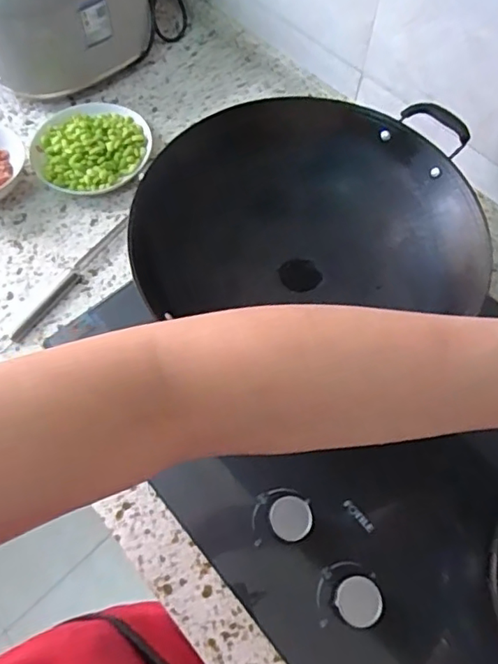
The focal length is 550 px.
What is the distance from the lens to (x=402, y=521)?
897 mm

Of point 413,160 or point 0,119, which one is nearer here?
point 413,160

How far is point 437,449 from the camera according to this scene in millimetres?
838

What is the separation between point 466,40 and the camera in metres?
0.573

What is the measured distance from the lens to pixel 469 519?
86.8 centimetres

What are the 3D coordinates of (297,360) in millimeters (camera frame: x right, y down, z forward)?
(21, 12, 242)

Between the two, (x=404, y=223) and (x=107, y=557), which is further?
(x=107, y=557)

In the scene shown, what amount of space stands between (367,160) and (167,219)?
240 millimetres

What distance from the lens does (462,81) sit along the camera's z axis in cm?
61.1

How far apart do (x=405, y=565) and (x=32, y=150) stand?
845mm

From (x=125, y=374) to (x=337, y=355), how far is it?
92 millimetres

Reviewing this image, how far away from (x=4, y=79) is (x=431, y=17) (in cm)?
62.4

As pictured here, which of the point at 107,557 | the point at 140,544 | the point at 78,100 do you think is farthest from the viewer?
the point at 107,557

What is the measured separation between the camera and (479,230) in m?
0.553

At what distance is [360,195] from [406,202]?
0.052 meters

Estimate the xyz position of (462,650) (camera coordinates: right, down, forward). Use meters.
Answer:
(0.314, 0.462, 0.862)

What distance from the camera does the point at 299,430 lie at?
0.265 m

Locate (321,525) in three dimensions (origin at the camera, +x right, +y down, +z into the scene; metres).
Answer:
(0.114, 0.298, 0.898)

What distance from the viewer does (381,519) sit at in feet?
2.961

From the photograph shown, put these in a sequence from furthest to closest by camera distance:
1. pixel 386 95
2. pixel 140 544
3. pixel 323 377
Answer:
pixel 386 95 > pixel 140 544 > pixel 323 377

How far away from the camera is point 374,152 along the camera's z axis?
0.614m

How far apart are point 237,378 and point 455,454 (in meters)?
0.685
